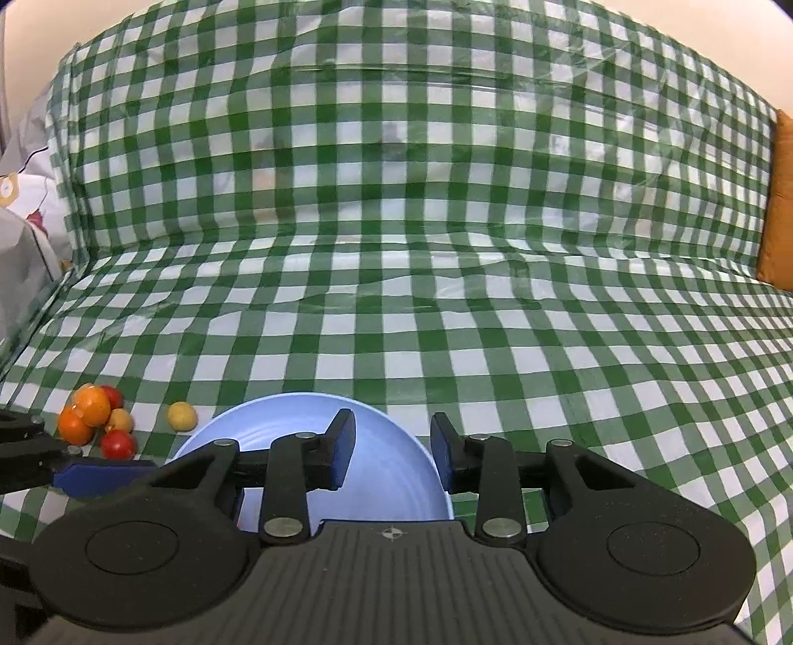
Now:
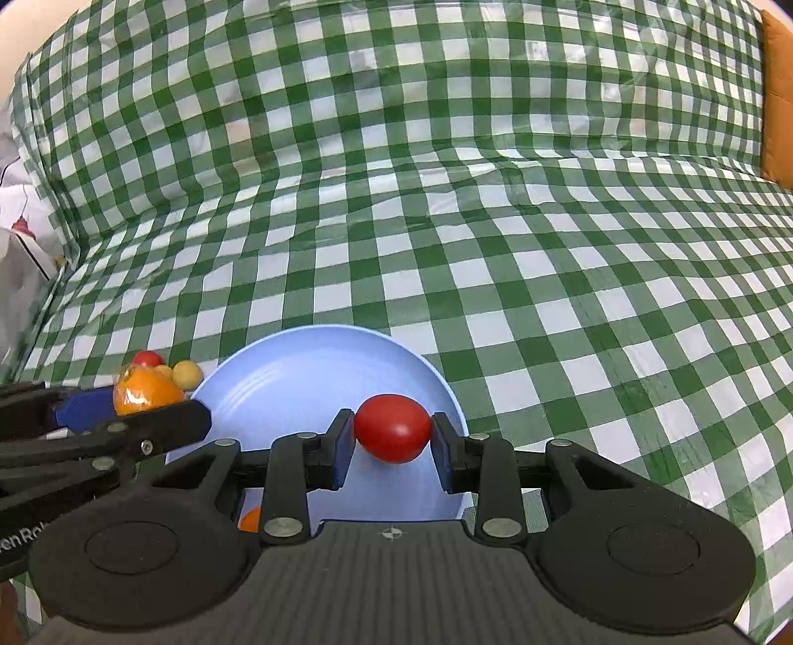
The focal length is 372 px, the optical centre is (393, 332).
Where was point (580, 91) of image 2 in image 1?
[594, 189]
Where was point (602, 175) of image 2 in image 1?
[604, 275]
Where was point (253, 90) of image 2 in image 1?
[285, 141]
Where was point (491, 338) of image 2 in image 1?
[481, 427]
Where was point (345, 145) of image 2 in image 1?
[364, 213]
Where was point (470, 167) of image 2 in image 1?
[479, 255]
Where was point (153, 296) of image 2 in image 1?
[156, 328]
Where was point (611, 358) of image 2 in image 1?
hidden
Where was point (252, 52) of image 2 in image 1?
[291, 103]
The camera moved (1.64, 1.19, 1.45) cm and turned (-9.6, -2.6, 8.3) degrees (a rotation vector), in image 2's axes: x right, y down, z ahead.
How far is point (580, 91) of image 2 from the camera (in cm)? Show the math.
Match in image 1: (594, 189)
Lens distortion: too large to triangulate
Estimated depth: about 41.8 cm
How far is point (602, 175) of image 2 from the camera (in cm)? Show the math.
Match in image 1: (604, 275)
Lens distortion: too large to triangulate
Estimated depth: about 41.6 cm
